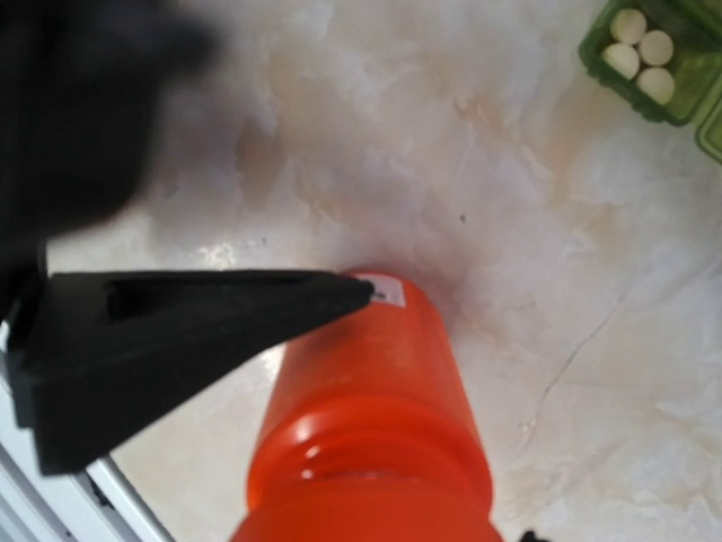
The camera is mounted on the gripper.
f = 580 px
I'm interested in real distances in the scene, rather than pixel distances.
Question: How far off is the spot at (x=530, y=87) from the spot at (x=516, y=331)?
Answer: approx. 3.2 inches

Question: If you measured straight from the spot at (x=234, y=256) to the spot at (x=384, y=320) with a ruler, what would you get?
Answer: approx. 2.6 inches

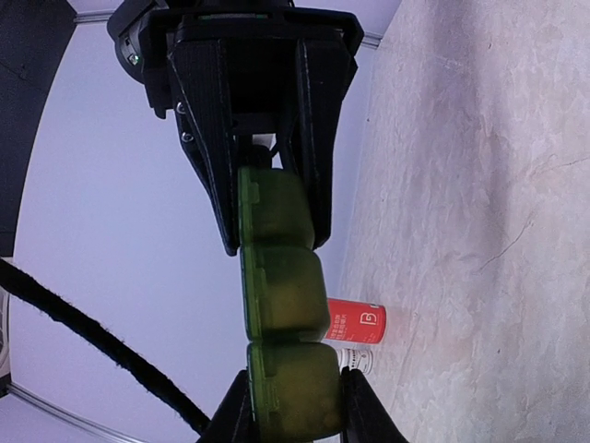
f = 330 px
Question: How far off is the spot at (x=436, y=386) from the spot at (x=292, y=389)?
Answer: approx. 8.6 inches

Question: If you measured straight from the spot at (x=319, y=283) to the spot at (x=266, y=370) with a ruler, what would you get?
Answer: approx. 1.2 inches

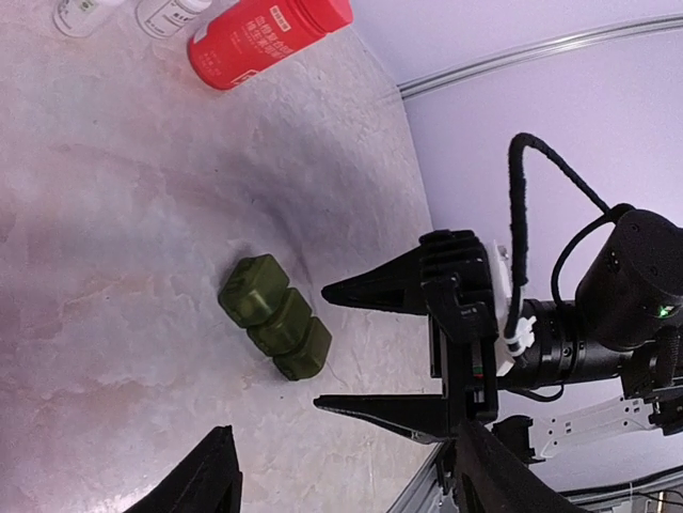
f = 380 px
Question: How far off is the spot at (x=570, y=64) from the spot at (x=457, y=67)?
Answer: approx. 11.1 inches

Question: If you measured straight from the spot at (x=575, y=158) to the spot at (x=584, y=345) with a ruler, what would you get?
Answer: approx. 26.3 inches

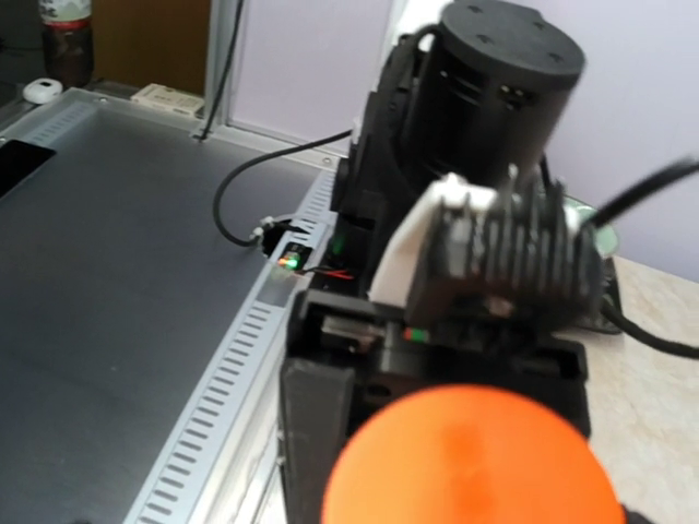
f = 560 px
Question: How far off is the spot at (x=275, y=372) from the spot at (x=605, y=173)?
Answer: approx. 19.6 inches

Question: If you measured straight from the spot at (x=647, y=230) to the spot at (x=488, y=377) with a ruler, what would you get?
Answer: approx. 26.3 inches

